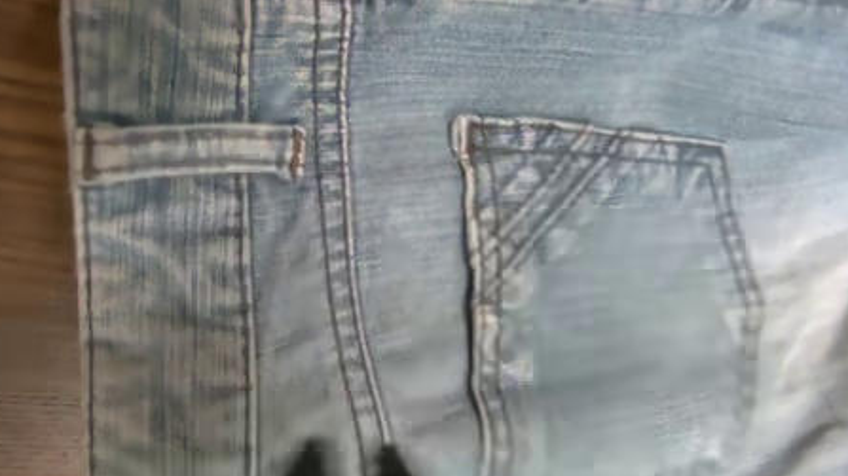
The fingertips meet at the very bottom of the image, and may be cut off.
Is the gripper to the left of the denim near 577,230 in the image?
yes
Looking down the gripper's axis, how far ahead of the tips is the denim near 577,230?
131mm
